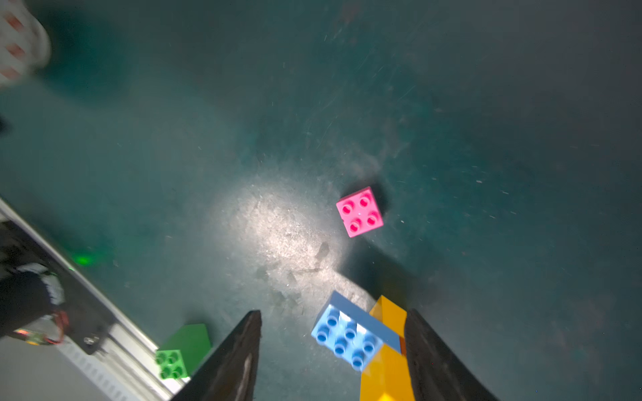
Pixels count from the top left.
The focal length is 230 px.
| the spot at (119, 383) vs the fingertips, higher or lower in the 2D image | lower |
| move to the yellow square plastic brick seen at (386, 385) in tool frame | right 4.1 cm, then down 8.9 cm, then forward 2.2 cm |
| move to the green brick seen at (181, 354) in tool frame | left 15.8 cm, then down 16.4 cm, then forward 8.3 cm |
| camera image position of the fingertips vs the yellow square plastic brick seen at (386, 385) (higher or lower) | higher |
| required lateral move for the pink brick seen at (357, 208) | right |
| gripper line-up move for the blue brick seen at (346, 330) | right 1.5 cm, then down 7.2 cm |
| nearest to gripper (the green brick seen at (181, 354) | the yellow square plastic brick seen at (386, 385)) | the yellow square plastic brick |
